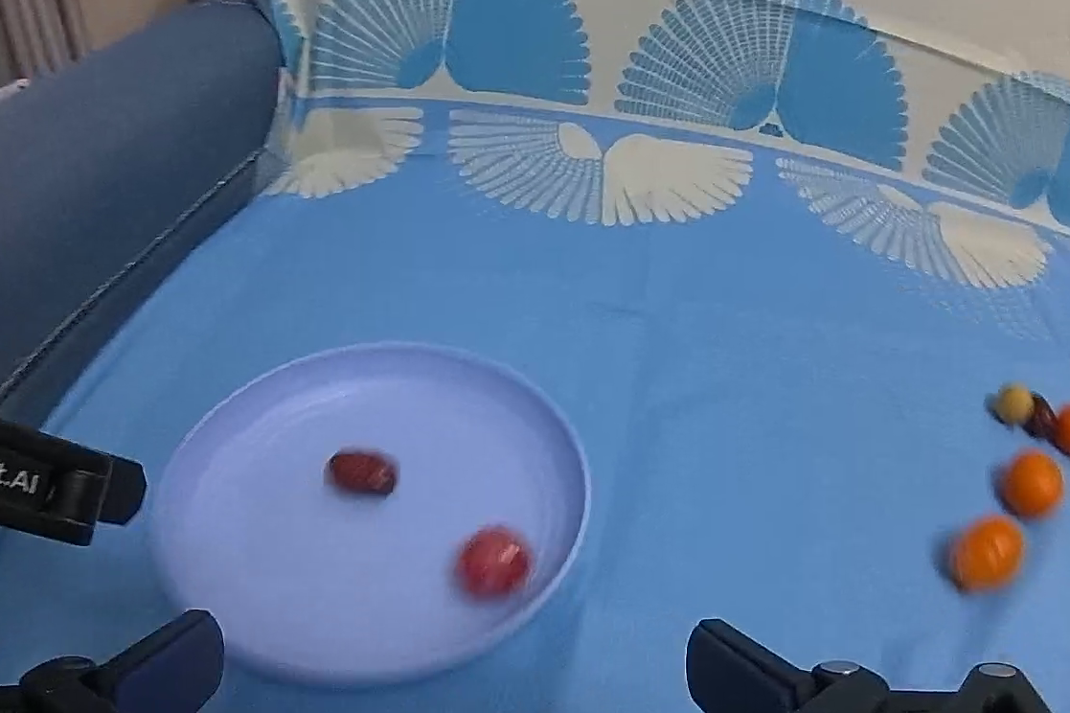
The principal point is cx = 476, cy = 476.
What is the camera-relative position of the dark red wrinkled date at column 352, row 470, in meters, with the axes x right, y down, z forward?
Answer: (-0.050, 0.008, 0.340)
